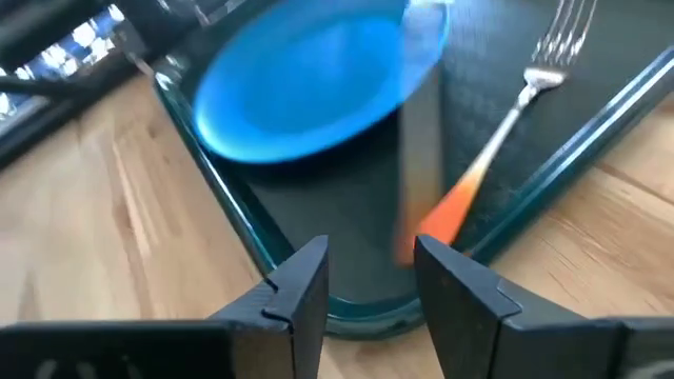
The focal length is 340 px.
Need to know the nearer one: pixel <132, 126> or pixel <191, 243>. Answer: pixel <191, 243>
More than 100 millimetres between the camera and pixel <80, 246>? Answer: yep
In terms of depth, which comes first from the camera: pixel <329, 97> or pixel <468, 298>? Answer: pixel <468, 298>
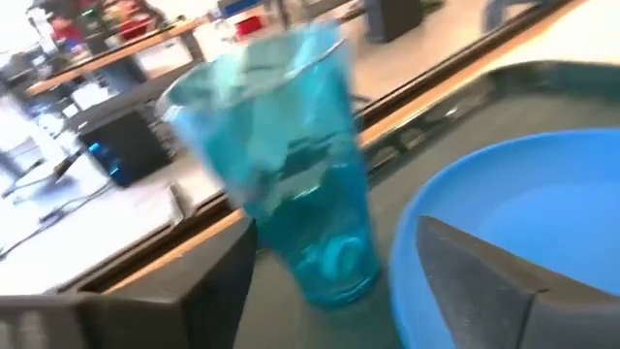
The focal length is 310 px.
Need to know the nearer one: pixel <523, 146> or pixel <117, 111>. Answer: pixel <523, 146>
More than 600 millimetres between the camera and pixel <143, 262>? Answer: nope
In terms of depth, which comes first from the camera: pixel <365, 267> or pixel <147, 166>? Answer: pixel <365, 267>
